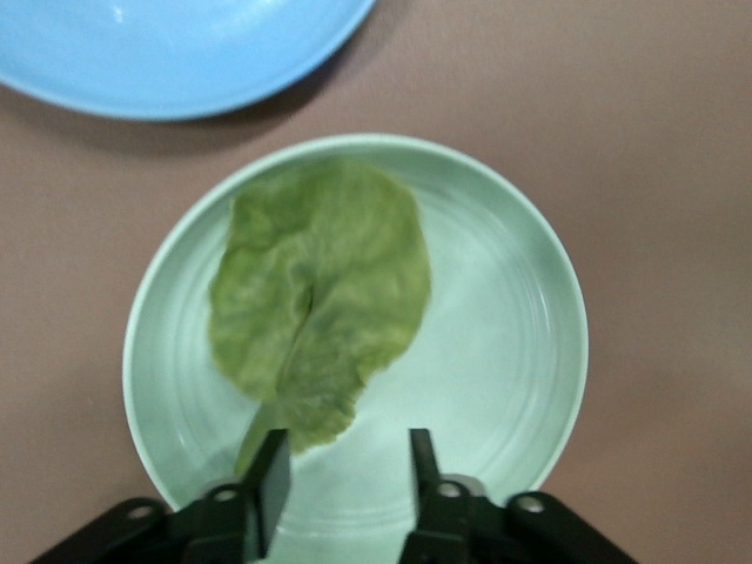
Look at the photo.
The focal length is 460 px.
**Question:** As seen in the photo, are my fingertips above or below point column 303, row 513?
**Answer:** In the photo, the fingertips are above point column 303, row 513.

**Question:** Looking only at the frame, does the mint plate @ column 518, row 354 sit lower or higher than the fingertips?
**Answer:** The mint plate @ column 518, row 354 is higher in the frame.

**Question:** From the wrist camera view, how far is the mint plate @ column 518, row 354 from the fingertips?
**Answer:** 9.9 cm from the fingertips.

